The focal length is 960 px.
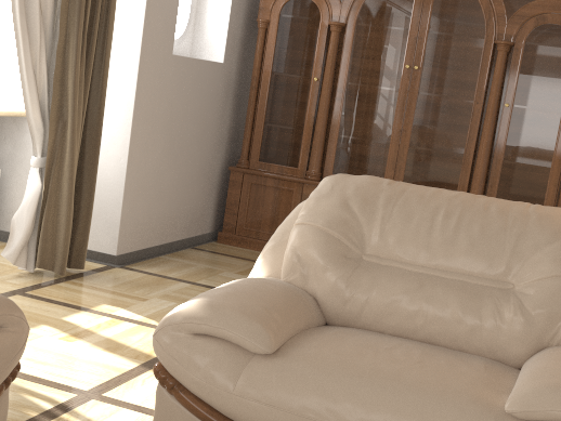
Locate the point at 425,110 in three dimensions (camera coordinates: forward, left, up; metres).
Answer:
(6.32, -0.93, 0.64)

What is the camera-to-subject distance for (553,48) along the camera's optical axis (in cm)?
604

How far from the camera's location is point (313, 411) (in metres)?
2.47

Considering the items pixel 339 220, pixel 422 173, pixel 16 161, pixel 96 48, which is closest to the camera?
pixel 339 220

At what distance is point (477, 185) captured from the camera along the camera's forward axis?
244 inches

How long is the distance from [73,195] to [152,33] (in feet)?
3.68

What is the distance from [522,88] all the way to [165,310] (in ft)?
9.24

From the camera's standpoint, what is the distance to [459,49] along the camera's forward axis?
6.22 m

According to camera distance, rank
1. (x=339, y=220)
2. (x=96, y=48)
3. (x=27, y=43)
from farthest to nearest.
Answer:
(x=96, y=48) > (x=27, y=43) > (x=339, y=220)

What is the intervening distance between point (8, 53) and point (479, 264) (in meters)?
3.66

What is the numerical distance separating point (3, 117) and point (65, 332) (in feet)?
6.92

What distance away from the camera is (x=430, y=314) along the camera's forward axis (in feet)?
9.47

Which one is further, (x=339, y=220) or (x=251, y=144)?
(x=251, y=144)

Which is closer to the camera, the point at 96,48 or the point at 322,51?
the point at 96,48

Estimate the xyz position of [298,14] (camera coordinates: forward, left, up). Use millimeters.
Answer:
(6551, -117, 1320)

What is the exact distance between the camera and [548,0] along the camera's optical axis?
6020 mm

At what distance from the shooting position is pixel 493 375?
8.55 feet

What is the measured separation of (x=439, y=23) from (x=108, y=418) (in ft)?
13.0

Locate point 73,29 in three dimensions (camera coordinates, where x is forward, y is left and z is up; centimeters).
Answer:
(479, 104, 90)

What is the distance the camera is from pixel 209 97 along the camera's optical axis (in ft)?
20.9

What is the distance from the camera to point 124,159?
545 centimetres

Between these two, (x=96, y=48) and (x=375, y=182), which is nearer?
(x=375, y=182)

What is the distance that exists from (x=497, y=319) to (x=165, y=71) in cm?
335
